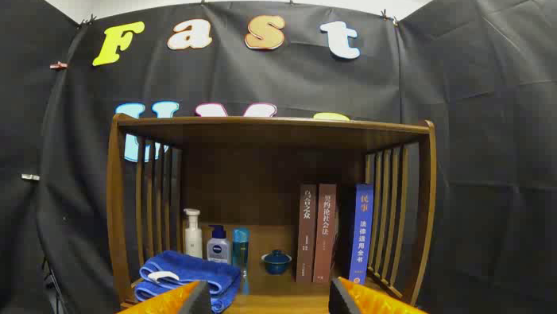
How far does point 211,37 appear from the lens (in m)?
1.178

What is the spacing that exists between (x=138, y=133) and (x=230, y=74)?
79.5 centimetres

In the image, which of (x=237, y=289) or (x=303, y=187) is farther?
(x=303, y=187)

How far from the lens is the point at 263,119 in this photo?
15.49 inches

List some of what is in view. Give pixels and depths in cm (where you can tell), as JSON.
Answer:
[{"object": "small blue lidded cup", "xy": [276, 261], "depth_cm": 57.4}, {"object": "folded blue towel", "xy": [190, 279]}, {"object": "blue-capped bottle", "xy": [218, 246], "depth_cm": 58.6}]

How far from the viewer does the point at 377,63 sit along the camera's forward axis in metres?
1.211

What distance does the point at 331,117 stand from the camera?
1146mm

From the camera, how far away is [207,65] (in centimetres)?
115.3

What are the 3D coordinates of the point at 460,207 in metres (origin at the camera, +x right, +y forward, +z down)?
(0.684, 0.783, 0.196)

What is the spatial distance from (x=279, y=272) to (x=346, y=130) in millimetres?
418

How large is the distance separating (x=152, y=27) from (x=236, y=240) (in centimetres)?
137.3

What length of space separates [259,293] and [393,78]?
4.128 feet

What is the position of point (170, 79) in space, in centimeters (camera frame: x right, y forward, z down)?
(-51.3, 113.0, -43.6)

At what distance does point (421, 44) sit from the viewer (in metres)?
1.101

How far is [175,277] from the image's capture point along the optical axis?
1.280 feet

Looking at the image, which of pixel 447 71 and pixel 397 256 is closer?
pixel 397 256

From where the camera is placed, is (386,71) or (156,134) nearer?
(156,134)

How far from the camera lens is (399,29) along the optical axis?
1255mm
